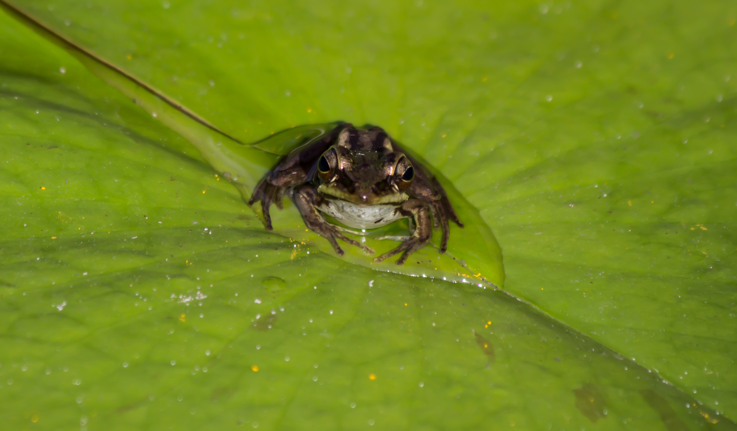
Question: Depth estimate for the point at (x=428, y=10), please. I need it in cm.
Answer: Along the camera's viewing axis, the point at (x=428, y=10) is 6.8 cm out.

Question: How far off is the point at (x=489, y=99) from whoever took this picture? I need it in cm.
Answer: The point at (x=489, y=99) lies at roughly 7.0 cm from the camera.

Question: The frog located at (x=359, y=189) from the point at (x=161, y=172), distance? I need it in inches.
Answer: In the real scene, the frog located at (x=359, y=189) and the point at (x=161, y=172) are separated by 1.3 in, point to point.

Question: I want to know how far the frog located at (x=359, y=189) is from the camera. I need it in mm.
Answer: Along the camera's viewing axis, the frog located at (x=359, y=189) is 83 mm out.

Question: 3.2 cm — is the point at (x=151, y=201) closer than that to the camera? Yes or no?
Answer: No

